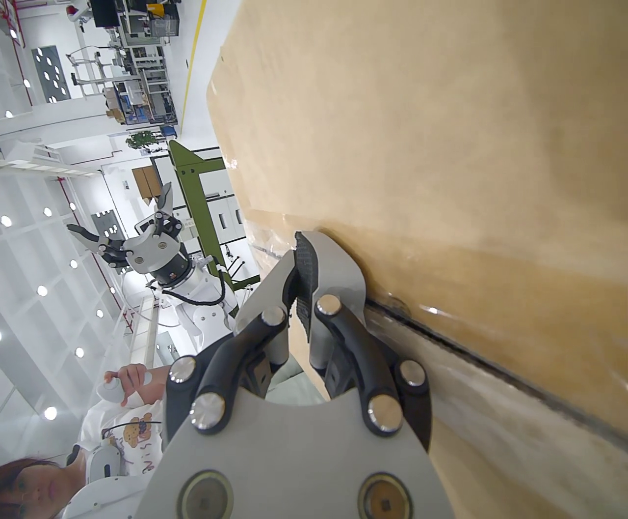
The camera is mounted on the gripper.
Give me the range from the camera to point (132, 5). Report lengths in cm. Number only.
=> 272
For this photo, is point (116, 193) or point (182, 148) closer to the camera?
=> point (182, 148)
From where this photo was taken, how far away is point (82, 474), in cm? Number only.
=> 53
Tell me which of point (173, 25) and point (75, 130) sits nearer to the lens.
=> point (173, 25)
